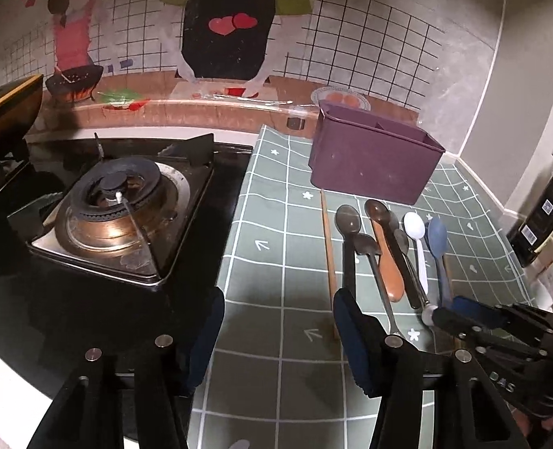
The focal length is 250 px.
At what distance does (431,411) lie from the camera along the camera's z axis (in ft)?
0.445

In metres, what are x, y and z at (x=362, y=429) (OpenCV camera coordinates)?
(0.063, 0.150, 0.129)

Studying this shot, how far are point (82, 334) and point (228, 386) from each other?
12.8 cm

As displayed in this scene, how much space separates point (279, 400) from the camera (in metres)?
0.144

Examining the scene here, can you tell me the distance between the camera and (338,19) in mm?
315

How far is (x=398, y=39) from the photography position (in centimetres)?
32.3

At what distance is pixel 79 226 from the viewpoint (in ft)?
0.708

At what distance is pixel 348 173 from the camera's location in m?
0.328

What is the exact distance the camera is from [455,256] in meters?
0.286

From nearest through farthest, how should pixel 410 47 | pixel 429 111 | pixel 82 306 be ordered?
1. pixel 82 306
2. pixel 410 47
3. pixel 429 111

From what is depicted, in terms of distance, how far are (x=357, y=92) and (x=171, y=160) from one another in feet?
1.155

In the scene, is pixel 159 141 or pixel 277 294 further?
pixel 159 141

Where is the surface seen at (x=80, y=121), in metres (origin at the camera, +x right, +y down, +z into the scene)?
(-0.474, -0.250, 0.427)

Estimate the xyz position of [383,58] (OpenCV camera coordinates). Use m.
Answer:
(0.196, -0.307, 0.355)

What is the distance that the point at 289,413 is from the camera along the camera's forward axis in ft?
0.451

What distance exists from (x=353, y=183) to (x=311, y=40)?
10.60 inches

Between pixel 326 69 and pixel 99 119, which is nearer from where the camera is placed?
pixel 326 69

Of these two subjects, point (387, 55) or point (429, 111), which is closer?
point (387, 55)

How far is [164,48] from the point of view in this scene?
0.354m

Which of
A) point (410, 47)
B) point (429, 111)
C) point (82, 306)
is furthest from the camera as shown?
point (429, 111)

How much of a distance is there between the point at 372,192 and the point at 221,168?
0.719 ft

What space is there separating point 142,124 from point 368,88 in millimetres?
462

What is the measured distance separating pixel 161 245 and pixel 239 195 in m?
0.118
